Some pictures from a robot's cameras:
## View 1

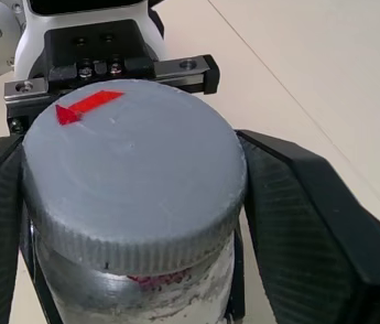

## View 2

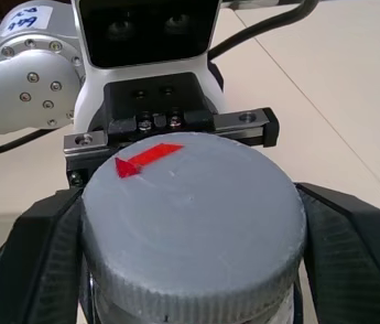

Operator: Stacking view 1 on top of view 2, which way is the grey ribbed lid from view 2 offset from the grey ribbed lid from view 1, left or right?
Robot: right
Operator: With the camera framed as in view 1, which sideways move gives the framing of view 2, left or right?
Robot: left
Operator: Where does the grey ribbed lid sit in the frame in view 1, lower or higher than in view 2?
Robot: higher
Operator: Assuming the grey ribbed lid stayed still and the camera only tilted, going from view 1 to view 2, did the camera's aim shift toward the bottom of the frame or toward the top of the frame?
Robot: toward the top of the frame
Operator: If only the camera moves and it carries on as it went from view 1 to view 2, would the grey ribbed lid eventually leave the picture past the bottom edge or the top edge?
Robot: the bottom edge
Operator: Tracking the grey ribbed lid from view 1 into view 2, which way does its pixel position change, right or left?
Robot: right
